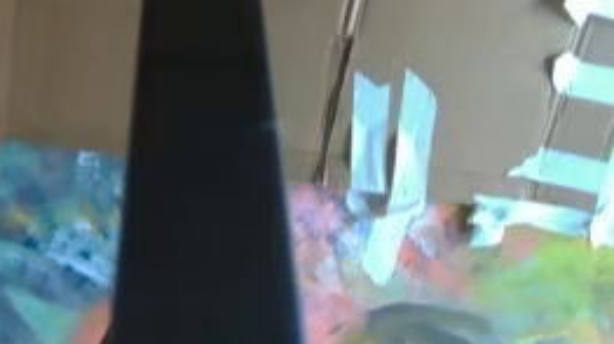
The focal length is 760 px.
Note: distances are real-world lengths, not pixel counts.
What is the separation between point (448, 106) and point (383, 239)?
229mm

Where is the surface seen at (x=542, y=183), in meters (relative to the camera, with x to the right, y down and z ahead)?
(0.340, 0.013, 1.178)

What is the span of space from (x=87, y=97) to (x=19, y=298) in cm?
34.9

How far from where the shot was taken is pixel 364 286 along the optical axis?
4.012 ft

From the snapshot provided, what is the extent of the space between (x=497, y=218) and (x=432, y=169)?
0.137 metres

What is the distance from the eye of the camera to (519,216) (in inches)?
47.23

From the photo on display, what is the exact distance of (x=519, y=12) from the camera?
104.8cm

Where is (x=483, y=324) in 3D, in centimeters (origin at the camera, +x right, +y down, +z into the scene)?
(27.3, 23.6, 128.5)

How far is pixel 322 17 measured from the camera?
1.011 metres

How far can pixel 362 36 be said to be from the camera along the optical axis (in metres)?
1.031

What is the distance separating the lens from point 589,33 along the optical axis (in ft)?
3.531

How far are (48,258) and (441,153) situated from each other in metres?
0.598

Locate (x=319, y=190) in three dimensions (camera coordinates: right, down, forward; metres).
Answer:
(0.015, 0.025, 1.132)

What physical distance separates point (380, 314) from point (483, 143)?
31.9 cm

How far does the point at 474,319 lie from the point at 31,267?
69.4 centimetres

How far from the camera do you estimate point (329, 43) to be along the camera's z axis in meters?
1.030

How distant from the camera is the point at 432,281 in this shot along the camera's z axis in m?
1.235

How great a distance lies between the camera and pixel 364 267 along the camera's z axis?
1207 mm
